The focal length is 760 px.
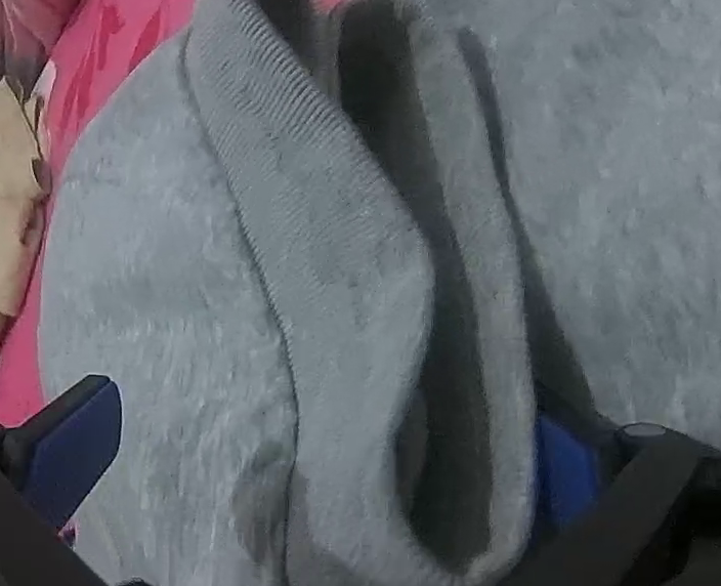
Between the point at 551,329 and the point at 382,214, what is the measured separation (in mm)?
40

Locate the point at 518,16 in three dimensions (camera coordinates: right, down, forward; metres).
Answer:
(0.037, -0.063, 0.166)

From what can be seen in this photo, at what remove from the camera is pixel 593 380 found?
136 millimetres

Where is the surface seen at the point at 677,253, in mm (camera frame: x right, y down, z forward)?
(56, -6, 127)

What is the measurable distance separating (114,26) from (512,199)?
49.5 cm

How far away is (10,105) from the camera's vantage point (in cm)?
67.4

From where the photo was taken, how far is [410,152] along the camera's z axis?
168 millimetres

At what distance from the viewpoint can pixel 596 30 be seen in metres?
0.149

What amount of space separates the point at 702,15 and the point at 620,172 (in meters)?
0.035

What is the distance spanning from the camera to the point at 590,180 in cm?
14.5

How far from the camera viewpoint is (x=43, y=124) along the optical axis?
0.668m

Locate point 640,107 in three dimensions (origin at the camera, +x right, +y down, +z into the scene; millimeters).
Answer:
(55, -35, 138)

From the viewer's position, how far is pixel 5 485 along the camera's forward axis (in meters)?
0.078

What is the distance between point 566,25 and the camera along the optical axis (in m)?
0.154

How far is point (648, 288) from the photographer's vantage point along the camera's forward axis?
13.1 centimetres
